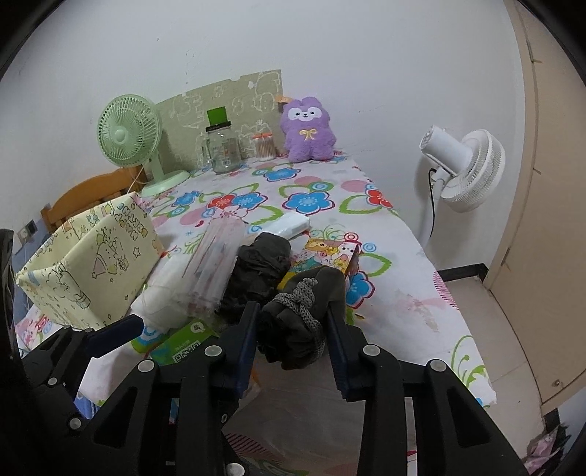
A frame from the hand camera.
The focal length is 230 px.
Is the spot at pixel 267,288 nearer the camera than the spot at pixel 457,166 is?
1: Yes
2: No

1

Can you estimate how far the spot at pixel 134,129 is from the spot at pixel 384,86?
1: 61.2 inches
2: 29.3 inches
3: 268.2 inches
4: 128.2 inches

2

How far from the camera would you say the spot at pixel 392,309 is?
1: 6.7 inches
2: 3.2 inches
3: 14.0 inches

1

